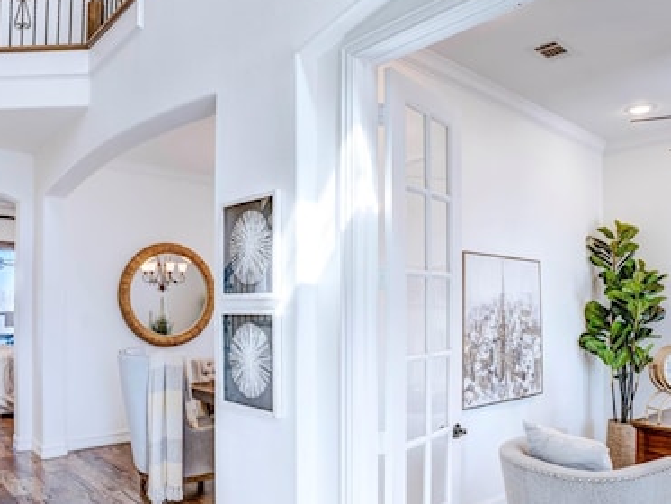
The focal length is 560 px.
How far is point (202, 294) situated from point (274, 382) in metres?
4.27

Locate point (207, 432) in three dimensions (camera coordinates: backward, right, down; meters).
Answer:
(-4.06, -0.95, 1.36)

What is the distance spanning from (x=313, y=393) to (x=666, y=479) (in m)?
1.55

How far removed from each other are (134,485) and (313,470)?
9.32 feet

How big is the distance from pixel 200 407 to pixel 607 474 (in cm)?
297

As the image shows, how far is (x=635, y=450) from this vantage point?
3996mm

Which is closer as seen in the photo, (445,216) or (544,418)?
(445,216)

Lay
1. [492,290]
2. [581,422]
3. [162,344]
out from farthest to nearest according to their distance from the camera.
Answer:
[162,344], [581,422], [492,290]

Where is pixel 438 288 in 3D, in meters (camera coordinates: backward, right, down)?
(-2.49, 0.46, 0.17)

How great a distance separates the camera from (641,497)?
7.33 ft

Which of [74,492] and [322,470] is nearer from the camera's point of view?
[322,470]

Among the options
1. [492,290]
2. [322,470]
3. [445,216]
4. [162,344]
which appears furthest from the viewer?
[162,344]

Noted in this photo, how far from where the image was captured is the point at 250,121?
2.52m

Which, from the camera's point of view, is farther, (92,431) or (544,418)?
(92,431)

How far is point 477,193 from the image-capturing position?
3796 mm

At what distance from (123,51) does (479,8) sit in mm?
2795

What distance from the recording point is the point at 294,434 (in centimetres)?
216

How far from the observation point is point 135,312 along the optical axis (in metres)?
5.90

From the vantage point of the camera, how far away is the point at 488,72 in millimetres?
3696

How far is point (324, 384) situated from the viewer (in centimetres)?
217

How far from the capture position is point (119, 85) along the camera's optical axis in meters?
3.78

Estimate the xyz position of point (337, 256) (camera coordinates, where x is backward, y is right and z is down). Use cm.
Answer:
(-216, 1, 2)

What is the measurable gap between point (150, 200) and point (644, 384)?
521 centimetres
